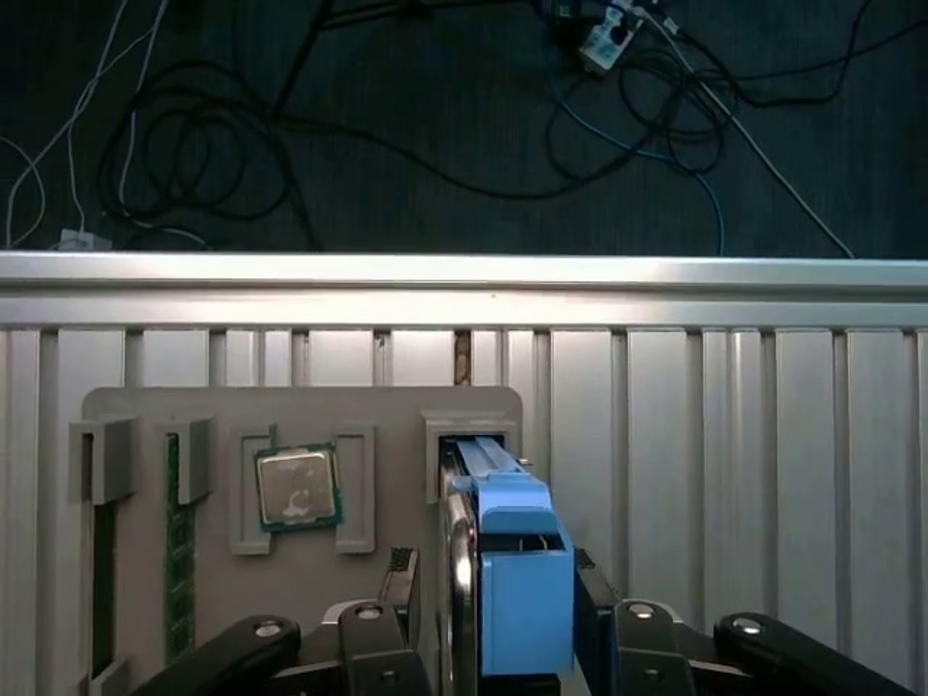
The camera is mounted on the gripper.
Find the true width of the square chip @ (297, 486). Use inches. Close to 1.4 inches.
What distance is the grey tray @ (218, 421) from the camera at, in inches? About 10.7 inches.
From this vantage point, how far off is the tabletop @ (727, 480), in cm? Close to 29.7 centimetres.
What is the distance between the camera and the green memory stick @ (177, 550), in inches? It's roughly 10.0 inches from the lens.
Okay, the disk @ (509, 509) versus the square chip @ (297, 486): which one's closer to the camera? Looks like the disk.
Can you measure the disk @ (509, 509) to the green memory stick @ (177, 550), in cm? My estimate is 19.3 centimetres.
